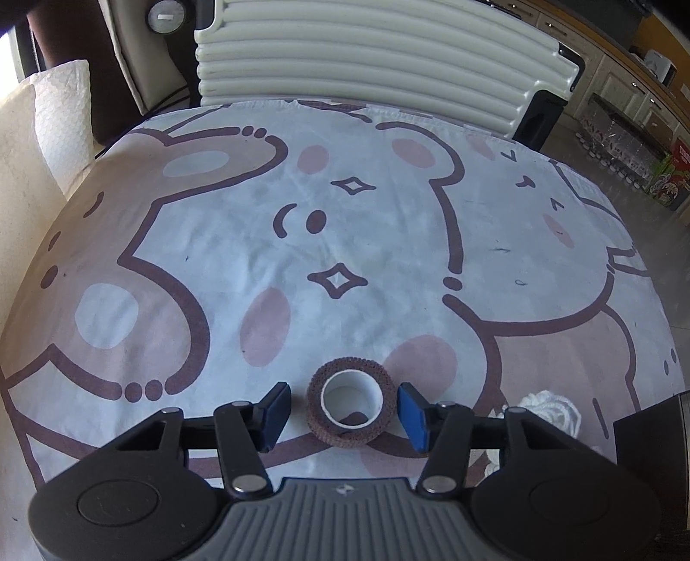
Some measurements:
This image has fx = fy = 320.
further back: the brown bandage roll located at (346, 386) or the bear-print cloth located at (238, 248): the bear-print cloth
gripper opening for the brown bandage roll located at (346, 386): 4.1 cm
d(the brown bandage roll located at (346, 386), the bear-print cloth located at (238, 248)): 12.7 cm
